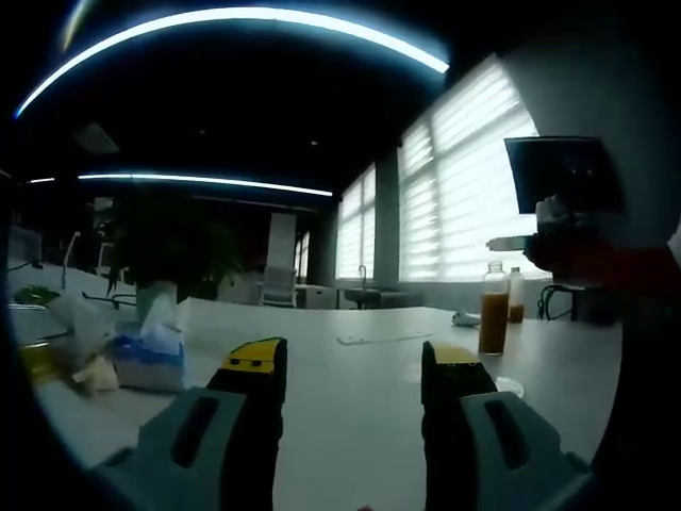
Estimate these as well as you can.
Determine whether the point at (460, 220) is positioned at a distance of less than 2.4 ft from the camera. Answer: No
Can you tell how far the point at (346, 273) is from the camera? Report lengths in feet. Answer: 13.4 ft
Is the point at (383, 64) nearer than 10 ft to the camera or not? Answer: Yes
